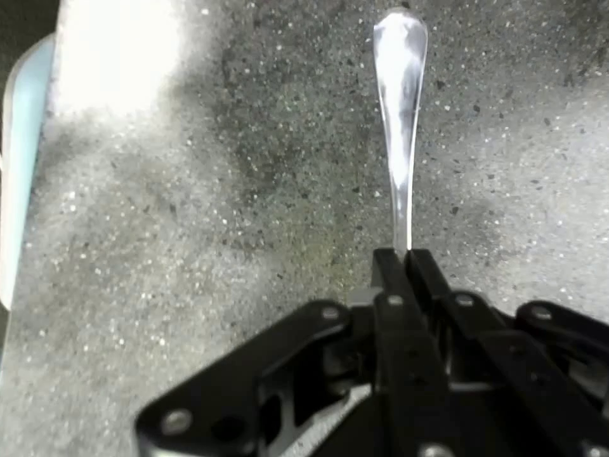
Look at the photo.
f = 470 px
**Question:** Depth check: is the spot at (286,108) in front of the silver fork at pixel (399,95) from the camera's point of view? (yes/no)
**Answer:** no

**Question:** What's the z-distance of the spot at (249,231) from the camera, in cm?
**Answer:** 26 cm

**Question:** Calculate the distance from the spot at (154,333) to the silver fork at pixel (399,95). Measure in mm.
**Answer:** 193 mm

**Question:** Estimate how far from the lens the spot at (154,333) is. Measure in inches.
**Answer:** 11 in

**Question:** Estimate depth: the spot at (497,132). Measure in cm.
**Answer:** 27 cm

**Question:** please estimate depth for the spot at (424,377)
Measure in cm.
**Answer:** 9 cm

